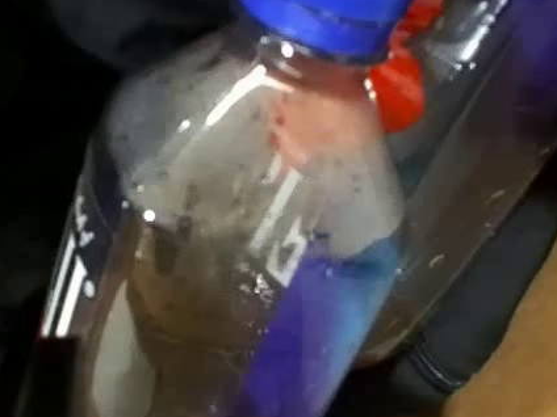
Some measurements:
How far away from the viewer does the spot at (547, 282) sit? I need it in m.
Around 0.295m.
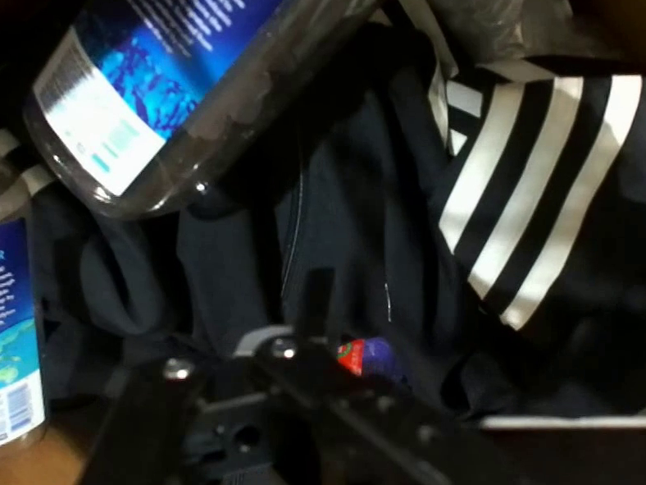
How far away from the viewer does the spot at (603, 36) sit? I need it in m.
Around 0.253m.
